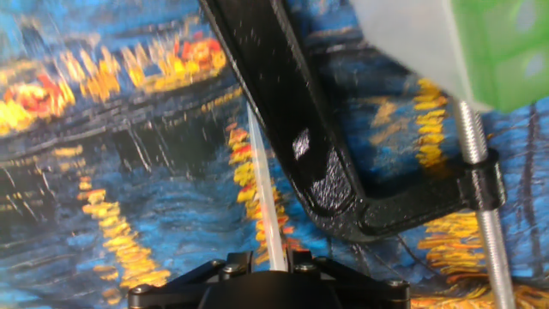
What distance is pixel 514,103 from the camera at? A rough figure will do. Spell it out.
one hundred twenty millimetres
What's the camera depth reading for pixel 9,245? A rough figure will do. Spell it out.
two hundred seventy-five millimetres
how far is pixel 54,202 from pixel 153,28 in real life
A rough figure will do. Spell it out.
one hundred thirty-nine millimetres
